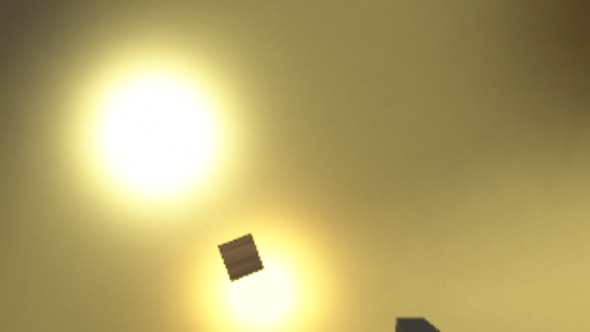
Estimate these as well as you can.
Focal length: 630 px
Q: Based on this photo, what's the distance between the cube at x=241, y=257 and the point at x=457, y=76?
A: 7.8 inches
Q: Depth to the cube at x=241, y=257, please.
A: 15.8 inches
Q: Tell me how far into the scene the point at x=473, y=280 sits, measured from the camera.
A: 16.8 inches
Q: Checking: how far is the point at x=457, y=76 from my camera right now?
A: 18.0 inches
